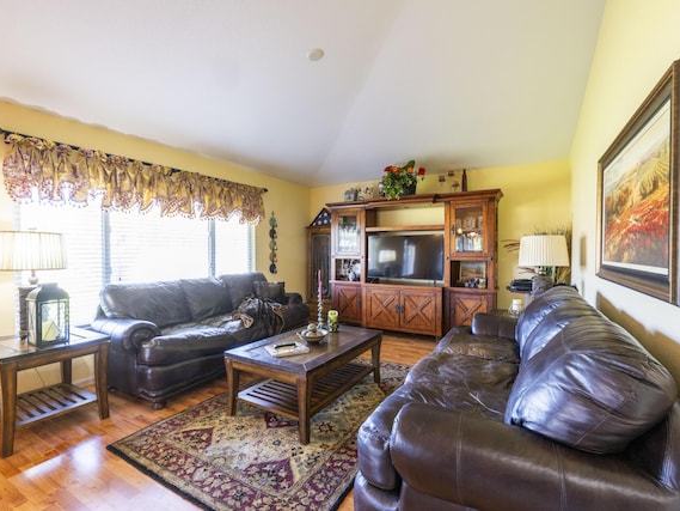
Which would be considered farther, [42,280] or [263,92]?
[263,92]

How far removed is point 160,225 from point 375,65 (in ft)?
9.73

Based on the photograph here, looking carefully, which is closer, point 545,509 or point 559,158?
point 545,509

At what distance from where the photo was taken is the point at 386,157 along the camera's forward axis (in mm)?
4869

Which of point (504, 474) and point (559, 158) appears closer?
point (504, 474)

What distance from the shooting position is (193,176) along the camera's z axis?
13.0ft

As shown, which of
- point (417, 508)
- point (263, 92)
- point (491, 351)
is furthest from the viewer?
point (263, 92)

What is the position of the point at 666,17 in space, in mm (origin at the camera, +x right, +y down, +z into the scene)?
(1345, -982, 1408)

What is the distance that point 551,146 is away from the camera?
13.6 feet

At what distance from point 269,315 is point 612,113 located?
11.0ft

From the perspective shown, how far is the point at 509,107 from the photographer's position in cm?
377

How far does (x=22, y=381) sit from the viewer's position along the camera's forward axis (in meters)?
2.67

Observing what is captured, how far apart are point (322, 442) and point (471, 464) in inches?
51.8

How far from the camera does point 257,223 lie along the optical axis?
4895mm

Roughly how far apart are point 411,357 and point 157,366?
2.58 m

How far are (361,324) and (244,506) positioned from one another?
3.49 meters

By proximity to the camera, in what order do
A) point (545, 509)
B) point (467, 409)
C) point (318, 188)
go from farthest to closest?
point (318, 188)
point (467, 409)
point (545, 509)

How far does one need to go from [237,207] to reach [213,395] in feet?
8.14

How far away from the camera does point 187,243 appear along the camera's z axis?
4.15 meters

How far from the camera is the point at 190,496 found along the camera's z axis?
1684mm

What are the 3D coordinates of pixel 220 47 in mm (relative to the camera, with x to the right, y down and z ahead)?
(-1010, -1758, 2849)

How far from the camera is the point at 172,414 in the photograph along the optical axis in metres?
2.51

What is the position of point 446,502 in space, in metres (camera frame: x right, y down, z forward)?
(0.36, 0.82, 1.14)
